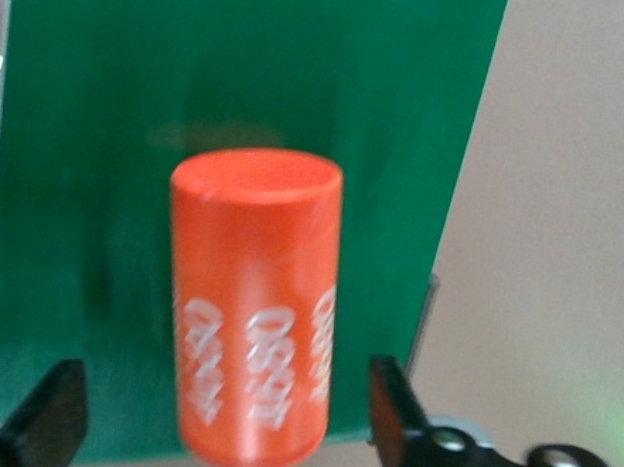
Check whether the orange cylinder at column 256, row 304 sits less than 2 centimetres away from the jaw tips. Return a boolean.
false

